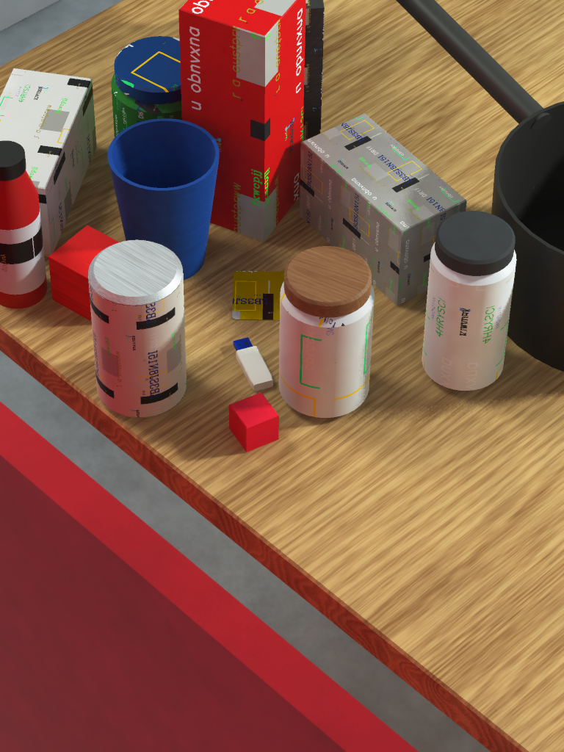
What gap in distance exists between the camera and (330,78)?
1.804 meters

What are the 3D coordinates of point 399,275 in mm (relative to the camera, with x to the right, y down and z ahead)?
(89, -76, 1587)

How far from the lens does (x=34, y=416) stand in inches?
102.98

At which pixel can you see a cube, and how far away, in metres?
(253, 421), 1.488 metres

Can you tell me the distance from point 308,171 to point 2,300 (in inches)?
10.15

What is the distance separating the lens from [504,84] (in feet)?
5.276

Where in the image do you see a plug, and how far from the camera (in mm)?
(252, 365), 1553 mm

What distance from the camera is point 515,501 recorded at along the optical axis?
1474 mm

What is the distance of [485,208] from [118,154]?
307 millimetres

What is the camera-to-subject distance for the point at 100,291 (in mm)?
1445

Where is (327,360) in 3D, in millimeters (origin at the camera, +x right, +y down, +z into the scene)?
(32, -11, 1477)

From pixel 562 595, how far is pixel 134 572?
610 mm

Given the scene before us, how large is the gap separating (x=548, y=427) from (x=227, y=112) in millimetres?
338

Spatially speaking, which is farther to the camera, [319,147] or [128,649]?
[319,147]

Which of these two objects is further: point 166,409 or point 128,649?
point 166,409

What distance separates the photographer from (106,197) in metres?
1.694

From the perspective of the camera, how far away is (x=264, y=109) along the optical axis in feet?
5.124

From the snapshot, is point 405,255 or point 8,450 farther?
point 405,255

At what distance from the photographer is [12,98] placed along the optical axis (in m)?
1.667
